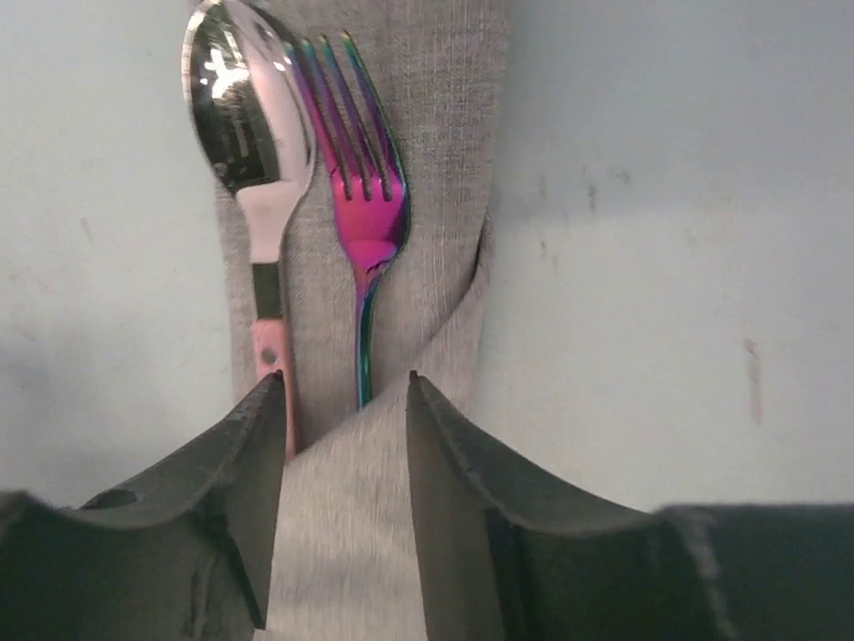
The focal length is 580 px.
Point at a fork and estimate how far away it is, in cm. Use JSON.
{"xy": [360, 152], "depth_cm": 16.6}
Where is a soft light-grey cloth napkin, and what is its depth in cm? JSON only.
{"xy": [344, 597], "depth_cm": 20.7}
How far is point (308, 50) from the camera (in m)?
0.159
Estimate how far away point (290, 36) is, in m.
0.159
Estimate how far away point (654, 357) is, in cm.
17.3
